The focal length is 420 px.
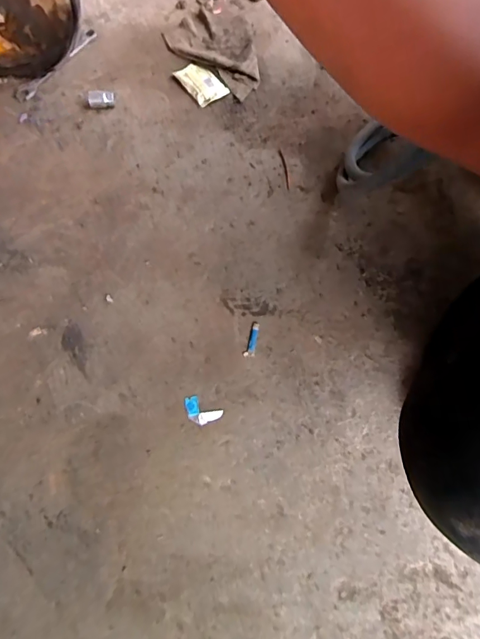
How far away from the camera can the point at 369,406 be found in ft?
1.667

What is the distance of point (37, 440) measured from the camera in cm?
48.3

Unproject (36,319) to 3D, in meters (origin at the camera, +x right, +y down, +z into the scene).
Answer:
(-0.261, 0.000, 0.542)

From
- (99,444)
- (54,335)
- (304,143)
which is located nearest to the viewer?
(99,444)

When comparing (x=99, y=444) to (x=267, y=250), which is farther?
(x=267, y=250)

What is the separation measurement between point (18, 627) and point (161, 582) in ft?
0.467

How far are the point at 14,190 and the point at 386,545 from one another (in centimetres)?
66.7

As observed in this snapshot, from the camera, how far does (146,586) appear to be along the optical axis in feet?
1.394

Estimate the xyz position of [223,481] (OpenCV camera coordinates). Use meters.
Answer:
(-0.018, 0.180, 0.467)

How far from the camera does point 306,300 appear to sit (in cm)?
55.9

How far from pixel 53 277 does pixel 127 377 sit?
0.177m

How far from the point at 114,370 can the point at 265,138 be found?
430mm

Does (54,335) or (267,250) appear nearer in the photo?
(54,335)

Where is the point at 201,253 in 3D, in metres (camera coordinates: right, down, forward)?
(-0.053, -0.091, 0.583)

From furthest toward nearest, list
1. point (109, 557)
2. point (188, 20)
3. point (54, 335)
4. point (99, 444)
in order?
1. point (188, 20)
2. point (54, 335)
3. point (99, 444)
4. point (109, 557)

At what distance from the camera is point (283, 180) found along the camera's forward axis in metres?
0.637

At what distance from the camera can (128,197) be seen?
0.619 metres

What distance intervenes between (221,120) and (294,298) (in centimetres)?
33.6

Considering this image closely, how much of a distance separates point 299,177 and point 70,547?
1.843 feet

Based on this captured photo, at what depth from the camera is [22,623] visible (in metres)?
0.414

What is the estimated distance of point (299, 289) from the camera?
0.566m

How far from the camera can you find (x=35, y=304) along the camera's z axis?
1.808 ft

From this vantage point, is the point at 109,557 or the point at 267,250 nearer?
the point at 109,557
